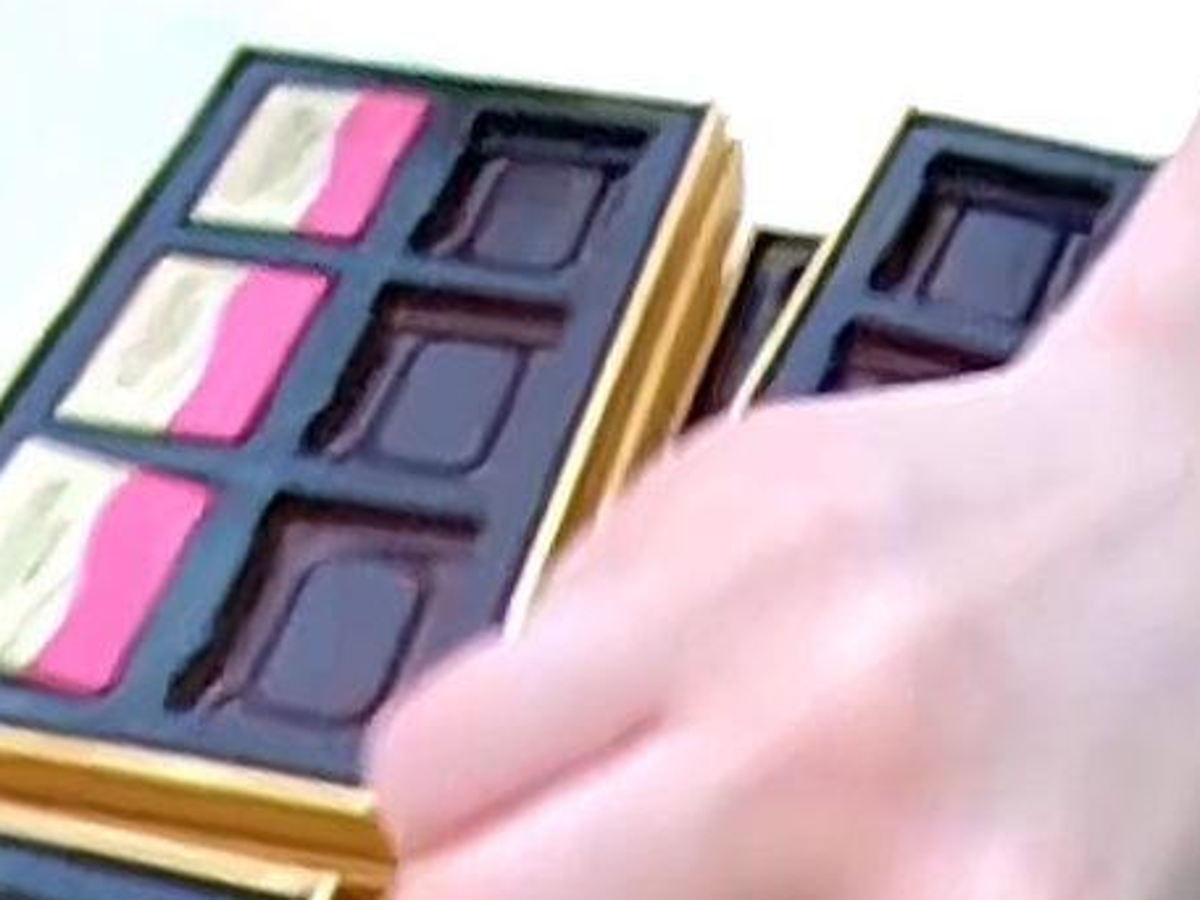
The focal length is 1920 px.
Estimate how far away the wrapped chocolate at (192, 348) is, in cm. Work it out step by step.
Endpoints: (56, 417), (326, 280)
Real size ≈ 5.1 cm
Size in the image = √((326 - 56)² + (417 - 280)²) = 303 px
Depth = focal length · real size / size in the image = 1920 · 5.1 / 303 = 32.3 cm
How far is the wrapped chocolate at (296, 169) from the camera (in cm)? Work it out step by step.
Endpoints: (192, 217), (429, 101)
Real size ≈ 4.9 cm
Size in the image = √((429 - 192)² + (217 - 101)²) = 264 px
Depth = focal length · real size / size in the image = 1920 · 4.9 / 264 = 35.6 cm
